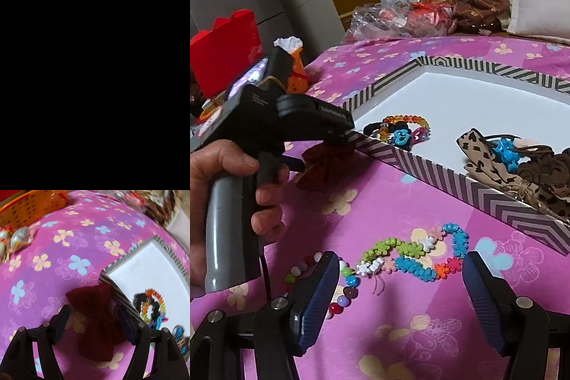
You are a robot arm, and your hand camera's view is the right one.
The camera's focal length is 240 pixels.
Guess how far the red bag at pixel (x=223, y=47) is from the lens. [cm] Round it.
38
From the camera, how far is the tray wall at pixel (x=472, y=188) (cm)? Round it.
17
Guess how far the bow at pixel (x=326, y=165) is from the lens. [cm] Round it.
28
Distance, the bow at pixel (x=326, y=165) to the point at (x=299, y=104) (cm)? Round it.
12
